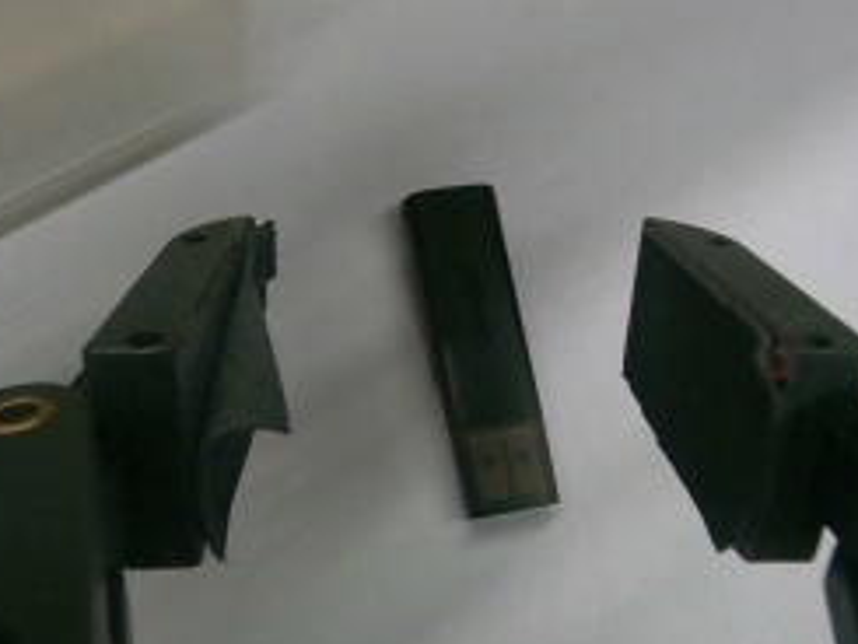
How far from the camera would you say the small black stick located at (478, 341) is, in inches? The small black stick located at (478, 341) sits about 5.4in away.
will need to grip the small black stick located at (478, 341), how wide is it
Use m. Looks like 0.017m.
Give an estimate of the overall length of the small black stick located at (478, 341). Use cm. I'd guess 6.0cm.
